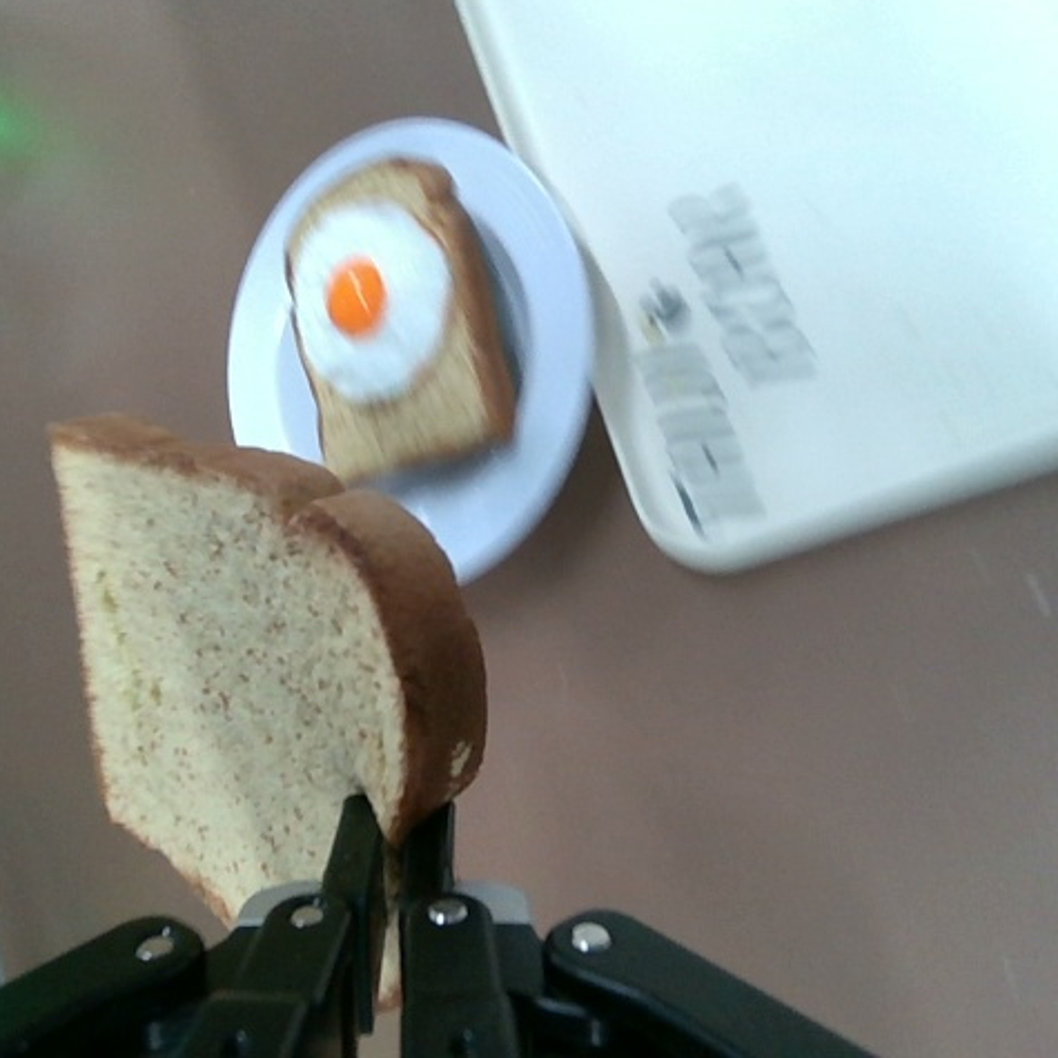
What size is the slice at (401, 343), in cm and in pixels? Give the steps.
True span ≈ 14.1 cm
Edge pixels: (361, 167), (429, 463)
Apparent span = √((429 - 361)² + (463 - 167)²) = 304 px
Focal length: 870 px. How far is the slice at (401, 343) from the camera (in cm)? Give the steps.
Depth = focal length × true span / apparent span = 870 × 14.1 / 304 = 40.4 cm
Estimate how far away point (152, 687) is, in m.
0.202
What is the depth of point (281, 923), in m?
0.115
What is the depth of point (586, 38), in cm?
38.5
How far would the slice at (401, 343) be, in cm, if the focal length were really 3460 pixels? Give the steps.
Depth = focal length × true span / apparent span = 3460 × 14.1 / 304 = 160.5 cm
